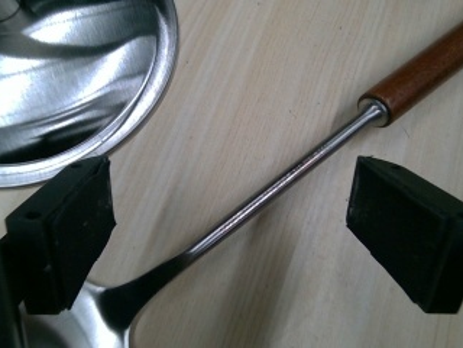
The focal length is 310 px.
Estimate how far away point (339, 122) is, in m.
0.143
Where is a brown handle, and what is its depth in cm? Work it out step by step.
Position in the image: (408, 84)
Endpoints: (434, 43), (454, 71)
Apparent size = sqrt((454 - 434)^2 + (71 - 43)^2) = 34 px
Physical size: about 1.5 cm
Distance = focal length * physical size / apparent size = 310 * 1.5 / 34 = 13.7 cm
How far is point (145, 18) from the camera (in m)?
0.146
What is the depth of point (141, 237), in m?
0.128
